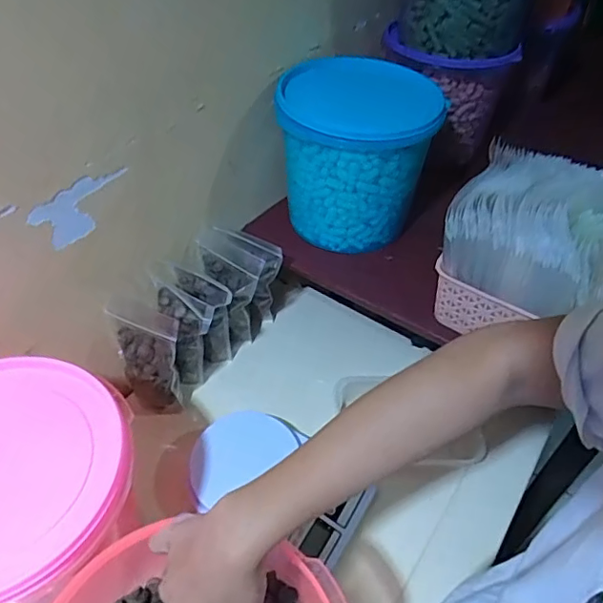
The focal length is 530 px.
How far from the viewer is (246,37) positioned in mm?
827

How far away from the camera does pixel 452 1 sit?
69.9 cm

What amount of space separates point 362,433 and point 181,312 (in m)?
0.342

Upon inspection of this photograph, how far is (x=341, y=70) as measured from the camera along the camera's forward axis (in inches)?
27.81

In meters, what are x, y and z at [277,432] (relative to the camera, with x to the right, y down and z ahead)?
(-0.029, 0.154, 0.622)

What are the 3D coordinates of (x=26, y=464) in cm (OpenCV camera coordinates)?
(-22.4, 13.2, 43.1)

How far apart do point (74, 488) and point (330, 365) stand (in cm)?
40.4

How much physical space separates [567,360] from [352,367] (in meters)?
0.477

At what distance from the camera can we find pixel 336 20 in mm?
743

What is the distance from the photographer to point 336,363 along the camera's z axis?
0.759m

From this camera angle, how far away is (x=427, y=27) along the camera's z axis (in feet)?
2.378

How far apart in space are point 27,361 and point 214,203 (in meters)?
0.383

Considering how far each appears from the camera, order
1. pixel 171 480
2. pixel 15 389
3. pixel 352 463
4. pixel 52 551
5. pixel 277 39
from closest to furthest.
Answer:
pixel 352 463
pixel 52 551
pixel 15 389
pixel 171 480
pixel 277 39

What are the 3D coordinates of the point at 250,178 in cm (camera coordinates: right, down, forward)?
(-7.3, -17.4, 75.4)

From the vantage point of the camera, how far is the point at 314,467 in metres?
0.322

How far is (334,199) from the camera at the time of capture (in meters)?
0.665

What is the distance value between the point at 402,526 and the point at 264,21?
0.695 metres

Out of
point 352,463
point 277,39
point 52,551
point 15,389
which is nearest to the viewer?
point 352,463

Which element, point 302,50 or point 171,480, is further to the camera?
point 302,50

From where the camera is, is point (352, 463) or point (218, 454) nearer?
point (352, 463)

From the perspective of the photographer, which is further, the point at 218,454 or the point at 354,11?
the point at 354,11

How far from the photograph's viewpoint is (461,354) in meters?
0.344

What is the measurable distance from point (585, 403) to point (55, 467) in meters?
0.391
